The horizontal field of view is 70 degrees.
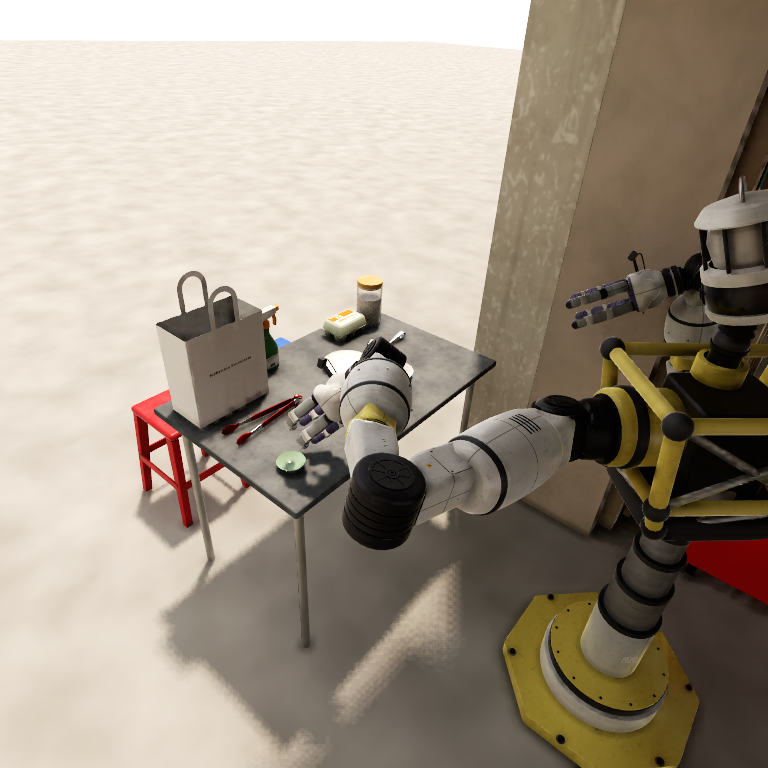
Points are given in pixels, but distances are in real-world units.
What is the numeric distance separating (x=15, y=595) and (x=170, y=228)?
3922 mm

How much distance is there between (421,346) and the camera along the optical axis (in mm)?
2069

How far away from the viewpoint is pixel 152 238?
4.866 metres

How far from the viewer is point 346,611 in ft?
6.364

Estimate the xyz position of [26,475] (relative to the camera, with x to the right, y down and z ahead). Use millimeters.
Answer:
(-1579, 404, 2411)

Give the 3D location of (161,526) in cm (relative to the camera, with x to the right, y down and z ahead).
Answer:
(-90.2, 57.8, 221.3)

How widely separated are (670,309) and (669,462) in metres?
0.718

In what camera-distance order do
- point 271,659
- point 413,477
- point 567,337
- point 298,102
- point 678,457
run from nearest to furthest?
point 413,477 < point 678,457 < point 271,659 < point 567,337 < point 298,102

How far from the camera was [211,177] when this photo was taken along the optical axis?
21.826 feet

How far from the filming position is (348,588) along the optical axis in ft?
6.618

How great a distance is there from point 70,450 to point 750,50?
2.887 m

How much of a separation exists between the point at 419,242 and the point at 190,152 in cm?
445.2

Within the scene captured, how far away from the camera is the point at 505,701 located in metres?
1.710

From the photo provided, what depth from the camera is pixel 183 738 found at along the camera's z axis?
1581 millimetres

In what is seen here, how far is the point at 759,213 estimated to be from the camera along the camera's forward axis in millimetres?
979

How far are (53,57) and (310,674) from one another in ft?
74.781

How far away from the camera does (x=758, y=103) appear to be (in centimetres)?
140.3

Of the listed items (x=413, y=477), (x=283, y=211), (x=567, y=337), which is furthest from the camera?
(x=283, y=211)

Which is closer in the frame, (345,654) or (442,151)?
(345,654)

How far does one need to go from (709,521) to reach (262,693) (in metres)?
1.369

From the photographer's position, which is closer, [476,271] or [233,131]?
[476,271]

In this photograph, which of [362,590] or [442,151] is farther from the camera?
[442,151]

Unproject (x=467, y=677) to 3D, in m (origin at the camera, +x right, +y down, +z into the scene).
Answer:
(0.270, 0.950, 1.766)
